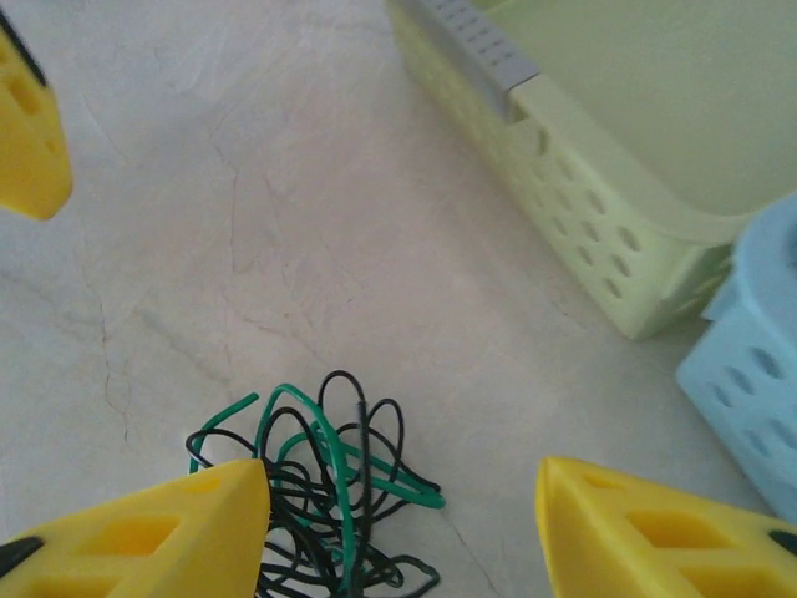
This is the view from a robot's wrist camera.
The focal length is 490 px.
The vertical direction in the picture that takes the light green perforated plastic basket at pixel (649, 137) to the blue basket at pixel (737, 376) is down.
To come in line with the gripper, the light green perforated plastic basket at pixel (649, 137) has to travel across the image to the left.
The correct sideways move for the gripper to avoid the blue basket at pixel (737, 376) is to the left.
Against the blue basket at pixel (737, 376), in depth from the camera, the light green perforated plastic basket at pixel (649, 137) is farther.
